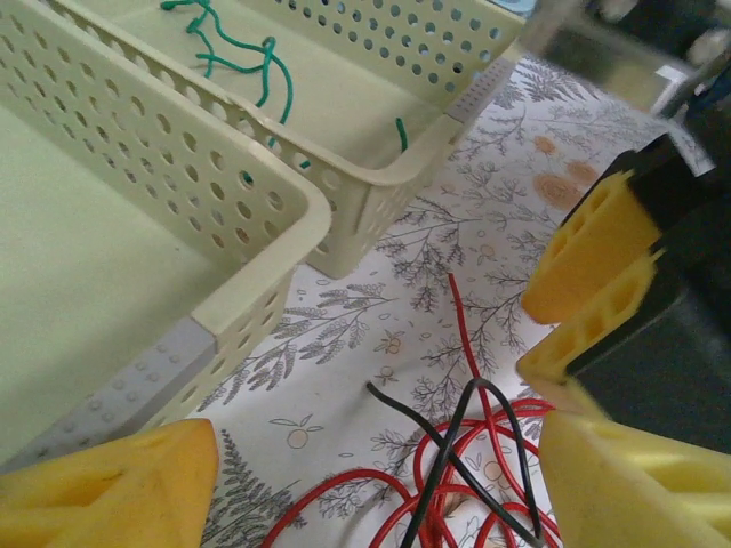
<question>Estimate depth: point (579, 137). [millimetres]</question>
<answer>380mm</answer>
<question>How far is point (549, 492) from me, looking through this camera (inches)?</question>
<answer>3.5in</answer>
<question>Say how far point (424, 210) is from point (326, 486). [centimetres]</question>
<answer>17.4cm</answer>
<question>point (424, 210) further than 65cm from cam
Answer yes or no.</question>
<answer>No</answer>
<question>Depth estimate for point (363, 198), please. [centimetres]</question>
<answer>17.8cm</answer>
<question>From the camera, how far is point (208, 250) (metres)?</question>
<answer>0.218m</answer>
